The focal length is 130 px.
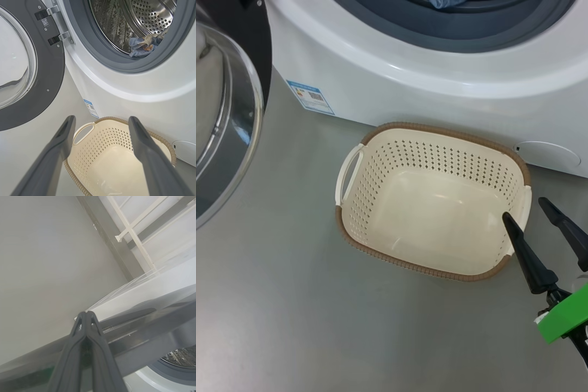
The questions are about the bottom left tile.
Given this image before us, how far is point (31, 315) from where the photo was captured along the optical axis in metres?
0.626

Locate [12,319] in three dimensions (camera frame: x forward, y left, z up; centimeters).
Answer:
(57.0, 37.6, -11.5)

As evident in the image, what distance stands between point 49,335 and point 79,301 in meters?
0.254

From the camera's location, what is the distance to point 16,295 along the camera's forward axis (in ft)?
1.998

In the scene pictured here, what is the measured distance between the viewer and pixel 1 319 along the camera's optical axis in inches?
21.43

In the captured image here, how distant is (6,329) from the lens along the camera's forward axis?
21.43 inches

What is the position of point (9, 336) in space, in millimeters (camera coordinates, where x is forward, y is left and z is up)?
(542, 373, -182)

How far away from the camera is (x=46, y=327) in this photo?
653mm

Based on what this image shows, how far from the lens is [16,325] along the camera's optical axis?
0.574m

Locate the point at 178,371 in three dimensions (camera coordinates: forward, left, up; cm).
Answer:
(54.4, -31.9, -31.2)

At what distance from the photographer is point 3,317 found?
0.550m

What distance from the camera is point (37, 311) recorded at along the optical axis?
64.9 cm

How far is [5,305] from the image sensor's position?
56.9 centimetres
